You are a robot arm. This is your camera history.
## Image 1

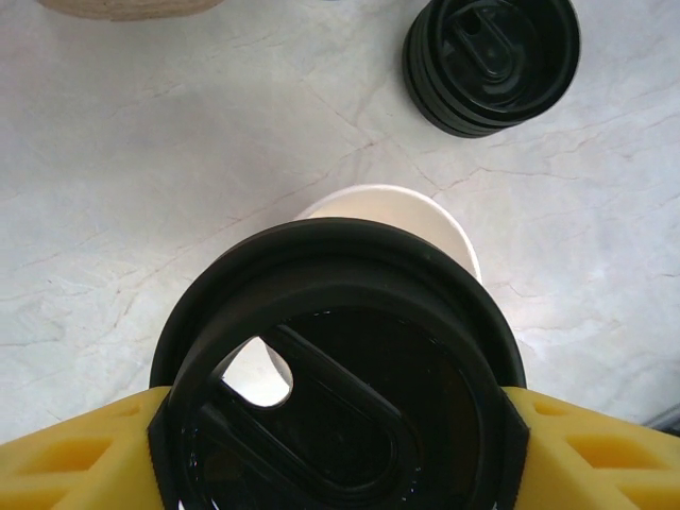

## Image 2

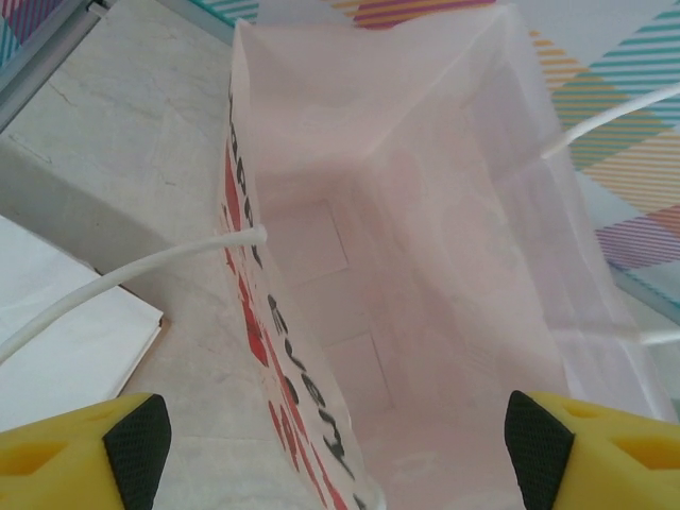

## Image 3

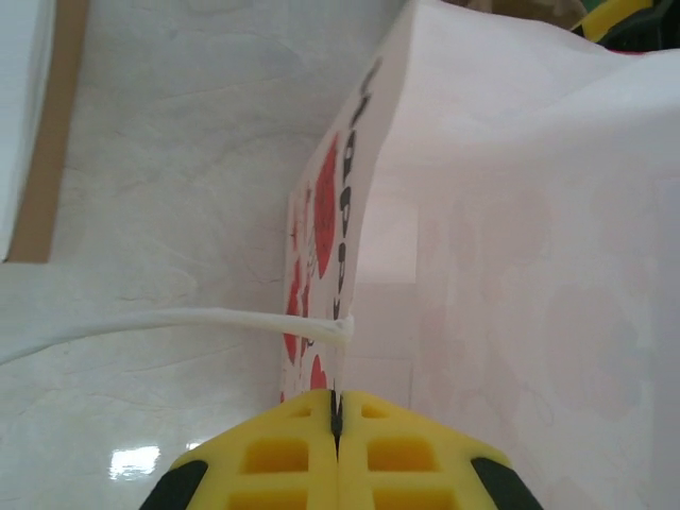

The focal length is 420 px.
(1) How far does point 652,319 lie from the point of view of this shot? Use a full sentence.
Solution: The z-distance from the camera to point 652,319 is 6.0 inches.
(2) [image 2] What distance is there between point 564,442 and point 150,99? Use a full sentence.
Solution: Between point 564,442 and point 150,99, the distance is 16.3 inches.
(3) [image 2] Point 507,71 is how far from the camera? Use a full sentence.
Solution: The camera sees point 507,71 at a depth of 6.9 inches.
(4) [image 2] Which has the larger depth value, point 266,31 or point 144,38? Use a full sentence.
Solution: Of point 266,31 and point 144,38, the one farther from the camera is point 144,38.
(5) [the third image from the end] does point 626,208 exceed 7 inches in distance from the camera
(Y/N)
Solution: Y
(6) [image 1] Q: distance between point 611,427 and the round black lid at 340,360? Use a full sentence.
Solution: Point 611,427 and the round black lid at 340,360 are 1.9 inches apart.
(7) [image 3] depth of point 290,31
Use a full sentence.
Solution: Measured from the camera, point 290,31 is 13.7 inches away.
